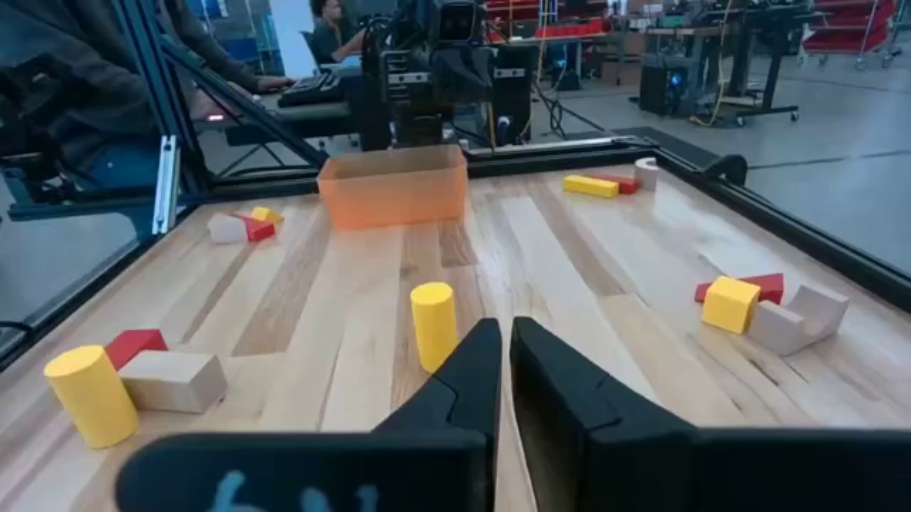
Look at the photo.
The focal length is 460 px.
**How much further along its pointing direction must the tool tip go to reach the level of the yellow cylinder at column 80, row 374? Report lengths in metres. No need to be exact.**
The yellow cylinder at column 80, row 374 is 0.13m ahead.

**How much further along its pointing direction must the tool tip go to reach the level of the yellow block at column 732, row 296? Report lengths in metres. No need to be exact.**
The yellow block at column 732, row 296 is 0.22m ahead.

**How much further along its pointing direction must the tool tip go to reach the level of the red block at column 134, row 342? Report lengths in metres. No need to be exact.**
The red block at column 134, row 342 is 0.20m ahead.

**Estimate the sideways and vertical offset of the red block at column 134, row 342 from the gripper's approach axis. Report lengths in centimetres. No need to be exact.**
To line the gripper up with the red block at column 134, row 342 in its own frame, it should move 26cm to the left and 12cm down.

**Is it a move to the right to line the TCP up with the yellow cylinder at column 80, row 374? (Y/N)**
N

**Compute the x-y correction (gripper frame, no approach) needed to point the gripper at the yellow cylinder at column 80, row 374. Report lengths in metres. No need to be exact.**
Move the gripper 0.24m to the left and 0.10m down.

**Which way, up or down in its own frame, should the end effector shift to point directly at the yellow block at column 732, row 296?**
For pointing at the yellow block at column 732, row 296, the required vertical shift in the gripper's own frame is down.

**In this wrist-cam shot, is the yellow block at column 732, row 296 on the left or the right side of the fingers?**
Confirmed: right.

